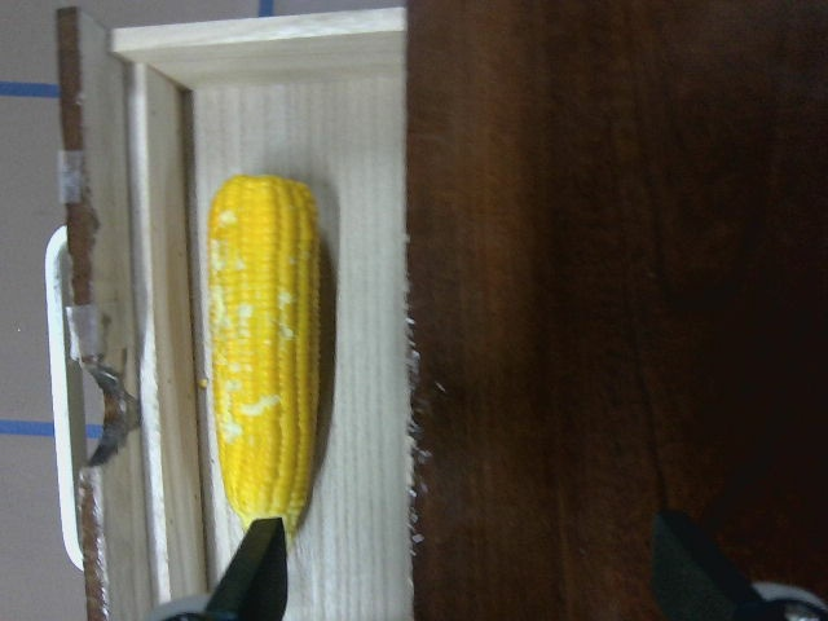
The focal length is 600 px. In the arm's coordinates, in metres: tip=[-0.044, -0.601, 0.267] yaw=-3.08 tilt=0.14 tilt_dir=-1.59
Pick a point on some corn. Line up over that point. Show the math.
Corn: pixel (263, 239)
Where the gripper would land: (452, 478)
Offset right in the image ≈ -0.078 m
Offset up in the image ≈ 0.093 m
Image right, in the arm's axes = (cos(yaw), sin(yaw)) = (cos(-3.08), sin(-3.08)) = (-0.998, -0.062)
Image up, in the arm's axes = (-sin(yaw), cos(yaw)) = (0.062, -0.998)
Move = offset right × image right + offset up × image up = -0.078 × (-0.998, -0.062) + 0.093 × (0.062, -0.998) = (0.084, -0.088) m
Goal = tip + move = (-0.044, -0.601) + (0.084, -0.088) = (0.040, -0.689) m
Length of the move = √(0.084² + (-0.088)²) = 0.122 m
Already lined up (within 0.02 m)? 0.122 ≥ 0.02, so no
